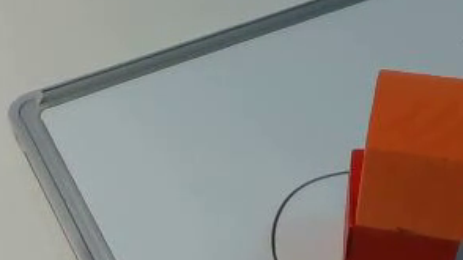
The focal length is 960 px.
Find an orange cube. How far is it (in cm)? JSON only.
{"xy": [429, 123], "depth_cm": 40.2}
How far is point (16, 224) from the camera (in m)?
0.53
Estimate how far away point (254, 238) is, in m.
0.50
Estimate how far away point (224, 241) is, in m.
0.50
